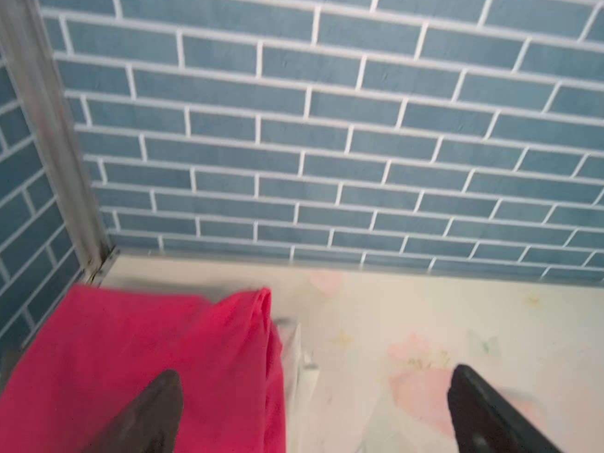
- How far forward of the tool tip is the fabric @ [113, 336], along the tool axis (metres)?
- 0.142 metres
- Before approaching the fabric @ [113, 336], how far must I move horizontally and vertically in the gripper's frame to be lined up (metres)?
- Left: 0.179 metres; down: 0.141 metres
